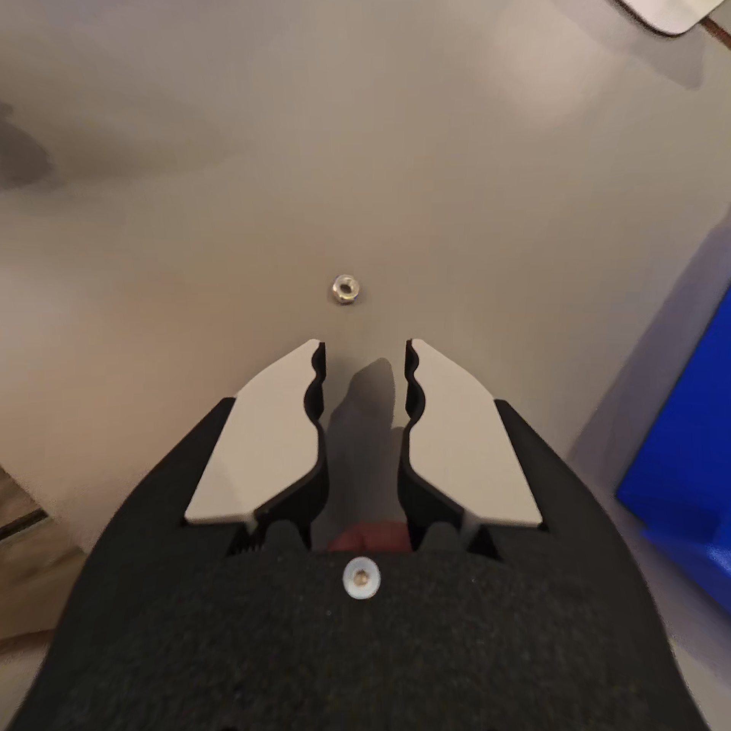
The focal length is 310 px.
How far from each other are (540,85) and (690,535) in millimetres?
291

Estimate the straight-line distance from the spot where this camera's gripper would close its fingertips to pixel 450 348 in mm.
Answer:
54

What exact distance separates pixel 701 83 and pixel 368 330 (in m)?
0.36

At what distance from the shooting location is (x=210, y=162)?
0.560 ft

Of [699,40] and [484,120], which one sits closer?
[484,120]

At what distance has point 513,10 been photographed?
238 mm

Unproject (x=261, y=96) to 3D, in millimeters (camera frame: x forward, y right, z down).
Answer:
(185, -63, -163)

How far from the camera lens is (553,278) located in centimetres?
19.0

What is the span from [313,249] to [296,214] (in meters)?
0.02

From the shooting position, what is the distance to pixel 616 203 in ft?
0.69

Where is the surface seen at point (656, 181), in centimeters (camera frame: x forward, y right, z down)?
(22.2, 21.1, -13.3)

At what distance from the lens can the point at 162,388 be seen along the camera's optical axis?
14.2cm

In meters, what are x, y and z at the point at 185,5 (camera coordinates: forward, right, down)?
(0.191, -0.112, -0.224)

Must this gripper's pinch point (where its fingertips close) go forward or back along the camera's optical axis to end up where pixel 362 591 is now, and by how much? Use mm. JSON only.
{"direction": "back", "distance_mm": 90}

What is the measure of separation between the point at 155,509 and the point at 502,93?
1.001 ft

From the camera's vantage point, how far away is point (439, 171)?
0.638 feet

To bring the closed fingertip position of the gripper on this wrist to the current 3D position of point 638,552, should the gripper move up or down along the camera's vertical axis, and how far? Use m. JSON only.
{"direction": "down", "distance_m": 0.107}

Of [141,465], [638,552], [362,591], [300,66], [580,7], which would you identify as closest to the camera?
[362,591]

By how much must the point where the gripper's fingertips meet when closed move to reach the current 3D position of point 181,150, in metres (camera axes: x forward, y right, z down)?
(0.026, -0.101, -0.109)

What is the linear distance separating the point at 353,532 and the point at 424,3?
35.5 centimetres

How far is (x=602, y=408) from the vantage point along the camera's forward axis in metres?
0.18

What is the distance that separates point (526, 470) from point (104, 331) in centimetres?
17.9

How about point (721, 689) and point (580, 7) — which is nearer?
point (721, 689)

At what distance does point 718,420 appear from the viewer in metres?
0.14

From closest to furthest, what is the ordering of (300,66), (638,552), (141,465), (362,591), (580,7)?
(362,591), (141,465), (638,552), (300,66), (580,7)

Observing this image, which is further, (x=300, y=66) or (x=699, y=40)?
(x=699, y=40)

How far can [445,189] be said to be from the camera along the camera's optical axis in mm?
192
